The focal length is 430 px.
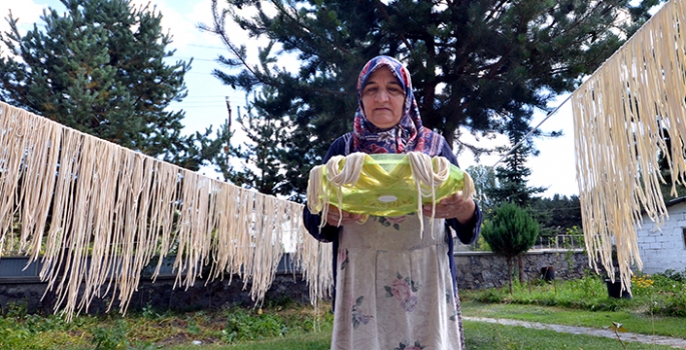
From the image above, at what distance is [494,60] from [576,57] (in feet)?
3.14

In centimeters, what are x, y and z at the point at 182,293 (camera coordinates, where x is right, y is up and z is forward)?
(-322, -239, 862)

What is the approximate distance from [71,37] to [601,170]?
8279mm

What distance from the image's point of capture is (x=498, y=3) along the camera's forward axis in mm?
5254

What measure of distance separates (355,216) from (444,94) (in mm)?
5062

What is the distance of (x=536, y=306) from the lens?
912cm

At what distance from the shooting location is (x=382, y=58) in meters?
1.31

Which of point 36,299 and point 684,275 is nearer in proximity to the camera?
point 36,299

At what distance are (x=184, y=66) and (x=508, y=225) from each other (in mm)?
8275

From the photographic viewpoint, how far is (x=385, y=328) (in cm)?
116

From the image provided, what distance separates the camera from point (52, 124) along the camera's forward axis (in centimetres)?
214

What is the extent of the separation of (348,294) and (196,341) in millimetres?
5583

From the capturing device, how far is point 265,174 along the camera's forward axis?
9367mm

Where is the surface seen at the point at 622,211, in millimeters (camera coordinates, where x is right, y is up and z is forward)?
(927, -121, 1422)

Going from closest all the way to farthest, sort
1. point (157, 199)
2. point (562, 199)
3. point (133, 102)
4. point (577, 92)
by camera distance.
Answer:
point (577, 92) < point (157, 199) < point (133, 102) < point (562, 199)

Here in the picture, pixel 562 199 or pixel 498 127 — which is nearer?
pixel 498 127

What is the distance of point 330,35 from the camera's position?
5.29 meters

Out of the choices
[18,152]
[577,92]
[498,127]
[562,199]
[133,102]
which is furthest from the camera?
[562,199]

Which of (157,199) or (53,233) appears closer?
(53,233)

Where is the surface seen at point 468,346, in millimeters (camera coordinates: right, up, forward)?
(1456, -1997, 4984)

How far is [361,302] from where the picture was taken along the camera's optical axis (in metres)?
1.17

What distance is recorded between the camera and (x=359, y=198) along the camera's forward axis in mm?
1020

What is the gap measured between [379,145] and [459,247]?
13911 millimetres
